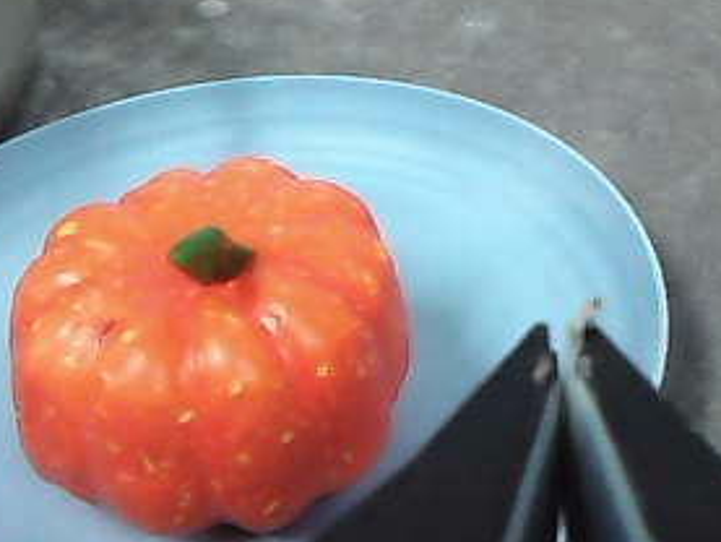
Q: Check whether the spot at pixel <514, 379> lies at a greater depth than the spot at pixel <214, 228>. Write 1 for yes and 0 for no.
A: 0
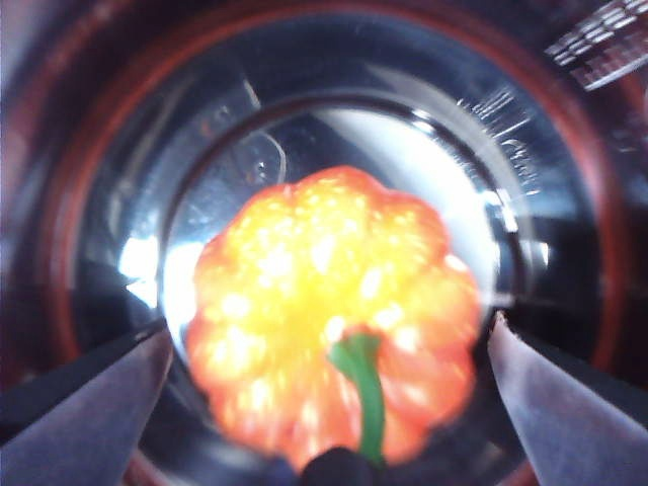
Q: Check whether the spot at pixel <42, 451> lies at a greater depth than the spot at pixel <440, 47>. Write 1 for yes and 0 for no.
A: 0
